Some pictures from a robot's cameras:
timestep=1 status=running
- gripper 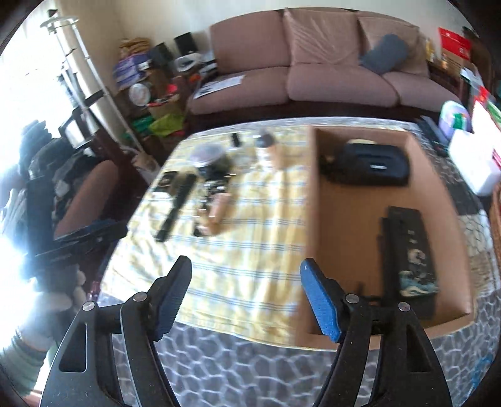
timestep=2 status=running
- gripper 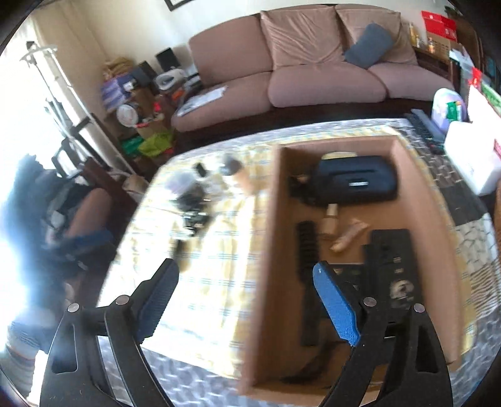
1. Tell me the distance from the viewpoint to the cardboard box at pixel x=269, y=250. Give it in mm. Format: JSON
{"value_mm": 207}
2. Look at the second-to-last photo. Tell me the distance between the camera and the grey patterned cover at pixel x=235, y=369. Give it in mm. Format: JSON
{"value_mm": 195}
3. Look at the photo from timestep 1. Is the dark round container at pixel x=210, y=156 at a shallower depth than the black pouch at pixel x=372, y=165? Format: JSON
{"value": false}
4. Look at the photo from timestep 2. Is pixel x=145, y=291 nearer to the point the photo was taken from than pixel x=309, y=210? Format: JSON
{"value": true}
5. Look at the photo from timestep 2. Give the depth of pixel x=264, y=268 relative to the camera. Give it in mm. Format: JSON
{"value_mm": 195}
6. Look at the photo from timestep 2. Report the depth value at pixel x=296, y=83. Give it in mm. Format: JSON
{"value_mm": 806}
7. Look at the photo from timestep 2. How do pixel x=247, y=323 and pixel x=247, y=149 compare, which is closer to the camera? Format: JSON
{"value": "pixel x=247, y=323"}
